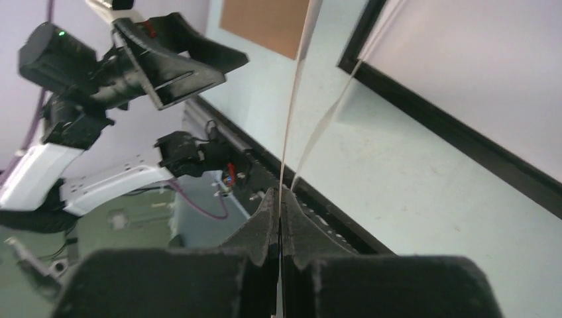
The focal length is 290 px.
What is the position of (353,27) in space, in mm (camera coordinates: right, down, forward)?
(92, -174, 375)

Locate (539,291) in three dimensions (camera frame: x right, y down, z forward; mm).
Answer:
(217, 113, 240)

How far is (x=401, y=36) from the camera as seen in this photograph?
31.9 cm

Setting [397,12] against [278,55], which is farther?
[278,55]

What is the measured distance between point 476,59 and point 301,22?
27.2 cm

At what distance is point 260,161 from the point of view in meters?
0.57

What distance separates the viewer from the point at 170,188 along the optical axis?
1006 mm

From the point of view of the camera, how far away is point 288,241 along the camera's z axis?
3.10 inches

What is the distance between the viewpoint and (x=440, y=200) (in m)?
0.30

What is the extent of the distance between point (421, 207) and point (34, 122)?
1.767 feet

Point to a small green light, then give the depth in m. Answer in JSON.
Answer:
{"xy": [61, 33], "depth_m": 0.319}

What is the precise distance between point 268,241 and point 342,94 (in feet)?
1.14

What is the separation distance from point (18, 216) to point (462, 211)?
64.6cm

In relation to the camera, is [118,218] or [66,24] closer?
[66,24]

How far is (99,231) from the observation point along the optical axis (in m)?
0.89

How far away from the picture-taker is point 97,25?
26.16 inches

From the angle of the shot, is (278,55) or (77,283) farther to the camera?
(278,55)

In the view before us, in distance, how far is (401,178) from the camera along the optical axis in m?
0.33
